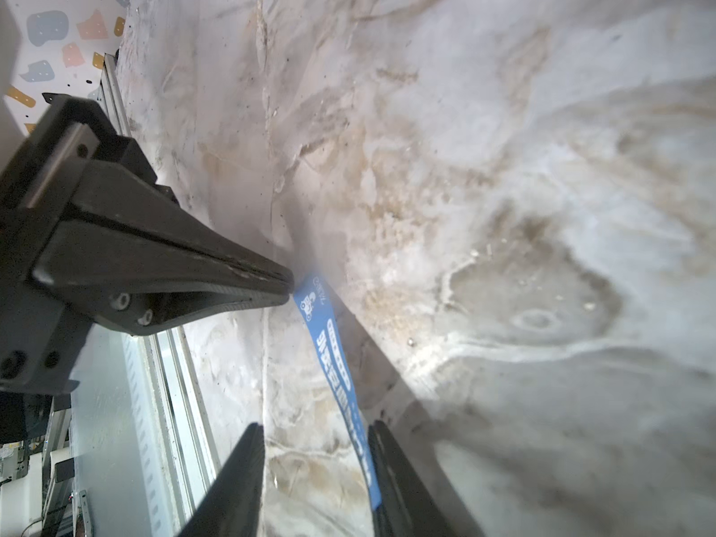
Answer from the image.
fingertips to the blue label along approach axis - 0.047 m
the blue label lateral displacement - left: 0.003 m
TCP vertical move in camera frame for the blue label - up
